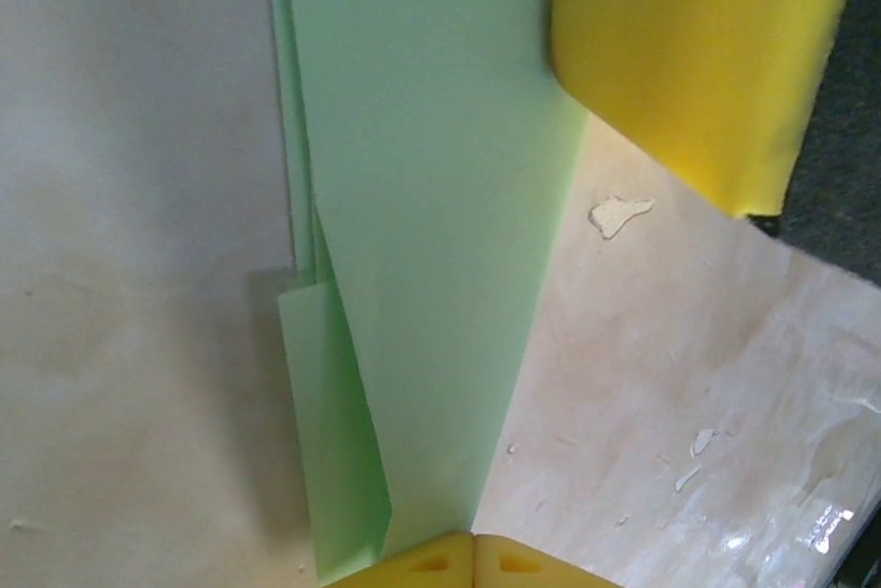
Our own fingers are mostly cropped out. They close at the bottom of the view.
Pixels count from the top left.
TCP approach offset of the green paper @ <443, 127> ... 1 centimetre
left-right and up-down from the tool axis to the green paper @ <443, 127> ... left 0.004 m, up 0.065 m
